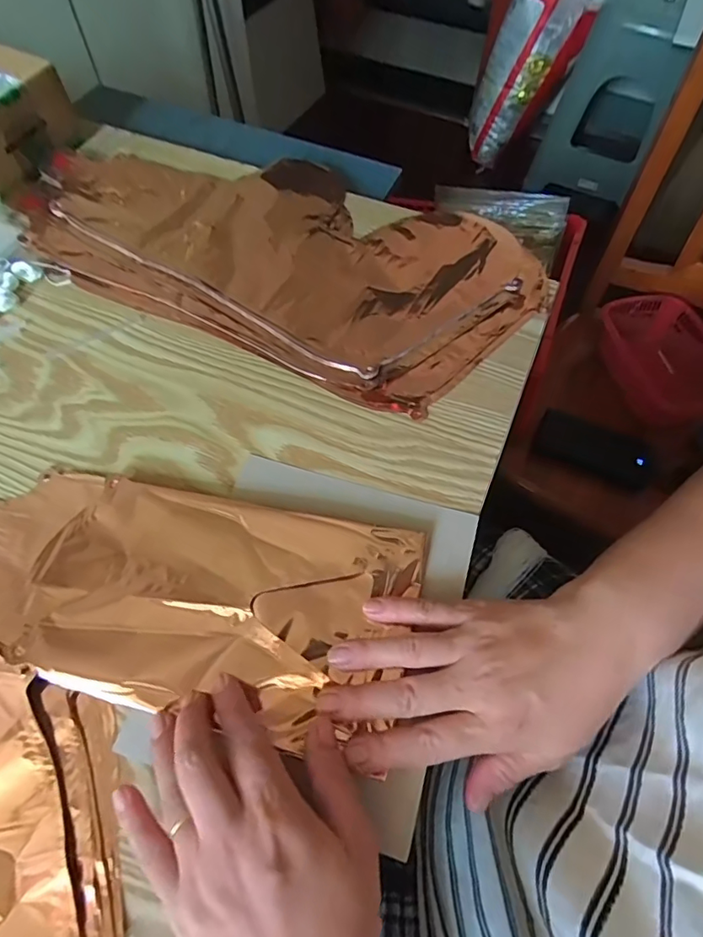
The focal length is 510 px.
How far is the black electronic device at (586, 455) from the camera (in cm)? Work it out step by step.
Opposite edges: (537, 428), (654, 473)
Real span ~ 17.6 cm
Span in the image = sqrt((654 - 537)**2 + (473 - 428)**2) = 125 px
Depth = focal length * real span / span in the image = 510 * 17.6 / 125 = 71.8 cm
